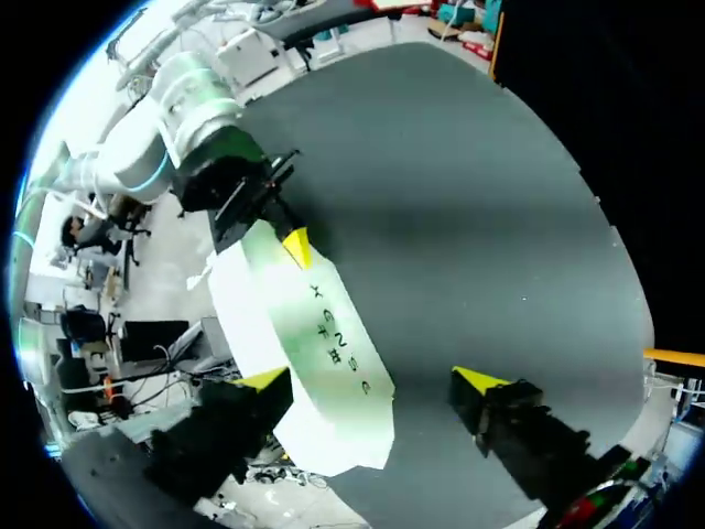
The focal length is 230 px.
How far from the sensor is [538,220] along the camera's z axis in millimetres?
280

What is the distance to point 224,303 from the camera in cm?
16.5

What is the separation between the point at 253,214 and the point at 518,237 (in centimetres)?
34.9

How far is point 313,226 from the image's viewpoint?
0.34 m

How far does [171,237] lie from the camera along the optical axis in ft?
4.83

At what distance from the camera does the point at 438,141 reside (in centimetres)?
32.2

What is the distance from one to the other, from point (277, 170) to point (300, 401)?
0.693 ft

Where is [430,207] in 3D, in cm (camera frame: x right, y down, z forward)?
(9.0, -10.6, 31.2)

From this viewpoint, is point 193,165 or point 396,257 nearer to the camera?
point 193,165

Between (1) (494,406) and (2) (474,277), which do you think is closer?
(1) (494,406)

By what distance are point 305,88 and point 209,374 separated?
1316mm

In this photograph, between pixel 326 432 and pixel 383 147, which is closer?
pixel 326 432

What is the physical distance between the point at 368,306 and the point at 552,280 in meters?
0.28

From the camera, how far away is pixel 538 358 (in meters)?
0.26

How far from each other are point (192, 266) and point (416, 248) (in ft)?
5.66

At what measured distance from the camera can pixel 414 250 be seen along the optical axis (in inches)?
12.19

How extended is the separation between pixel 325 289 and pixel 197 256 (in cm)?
162.8

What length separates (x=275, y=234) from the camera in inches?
8.45

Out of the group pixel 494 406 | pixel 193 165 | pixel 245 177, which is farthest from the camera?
pixel 245 177

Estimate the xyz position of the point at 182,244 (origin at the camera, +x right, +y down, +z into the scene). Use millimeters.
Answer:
(-1511, -306, 1414)

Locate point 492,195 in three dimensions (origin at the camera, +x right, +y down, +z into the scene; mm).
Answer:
(190, -131, 297)

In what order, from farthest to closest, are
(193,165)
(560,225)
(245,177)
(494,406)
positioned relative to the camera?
(560,225) > (245,177) > (193,165) > (494,406)

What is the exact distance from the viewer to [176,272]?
1398 millimetres
